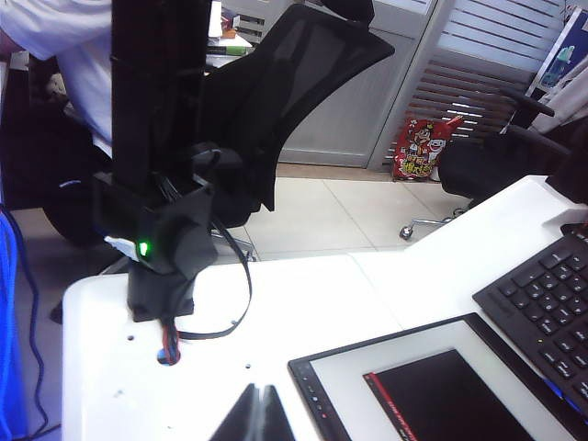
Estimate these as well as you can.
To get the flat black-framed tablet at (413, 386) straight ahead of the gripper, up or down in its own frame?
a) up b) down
b

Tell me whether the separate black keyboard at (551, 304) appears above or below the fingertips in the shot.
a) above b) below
a

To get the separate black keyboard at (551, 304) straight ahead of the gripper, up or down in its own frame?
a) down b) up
a

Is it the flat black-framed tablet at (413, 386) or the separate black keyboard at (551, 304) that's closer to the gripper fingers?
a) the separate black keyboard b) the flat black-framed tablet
b

